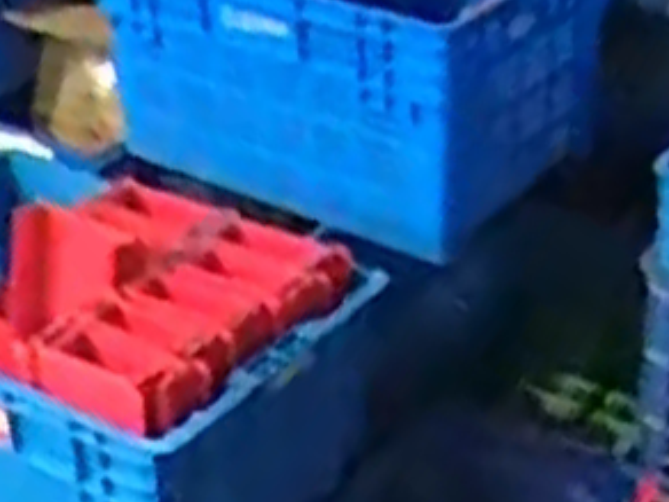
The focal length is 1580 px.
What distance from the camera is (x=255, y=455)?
1.66 meters

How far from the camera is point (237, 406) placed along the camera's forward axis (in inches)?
63.29

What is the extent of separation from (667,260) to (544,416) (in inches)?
13.35

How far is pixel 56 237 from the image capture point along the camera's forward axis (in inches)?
66.54

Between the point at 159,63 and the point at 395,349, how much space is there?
0.46 metres

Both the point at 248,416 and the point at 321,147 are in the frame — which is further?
the point at 321,147

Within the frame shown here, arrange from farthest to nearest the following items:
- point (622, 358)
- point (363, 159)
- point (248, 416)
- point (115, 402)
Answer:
point (622, 358)
point (363, 159)
point (248, 416)
point (115, 402)

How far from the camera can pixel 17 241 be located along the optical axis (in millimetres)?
1757

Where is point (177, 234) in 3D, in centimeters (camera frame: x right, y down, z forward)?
(-17.0, -1.7, 170.1)

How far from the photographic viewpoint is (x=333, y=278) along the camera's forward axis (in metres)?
1.65

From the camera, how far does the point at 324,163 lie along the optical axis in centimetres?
185.5

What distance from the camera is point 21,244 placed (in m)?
1.74

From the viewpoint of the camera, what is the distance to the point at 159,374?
145.7 cm

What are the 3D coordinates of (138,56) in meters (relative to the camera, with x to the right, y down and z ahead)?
(-0.243, -0.241, 1.944)

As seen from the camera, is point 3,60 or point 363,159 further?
point 3,60

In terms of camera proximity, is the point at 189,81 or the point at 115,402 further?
the point at 189,81

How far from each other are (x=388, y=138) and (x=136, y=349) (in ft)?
1.34

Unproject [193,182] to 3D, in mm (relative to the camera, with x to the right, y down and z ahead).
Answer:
(-183, -89, 2046)

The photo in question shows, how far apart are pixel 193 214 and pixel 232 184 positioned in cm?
27.8

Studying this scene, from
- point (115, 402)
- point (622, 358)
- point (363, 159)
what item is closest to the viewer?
point (115, 402)

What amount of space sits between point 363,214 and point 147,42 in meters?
0.33

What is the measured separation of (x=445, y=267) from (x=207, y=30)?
0.39m

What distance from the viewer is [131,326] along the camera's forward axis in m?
1.58
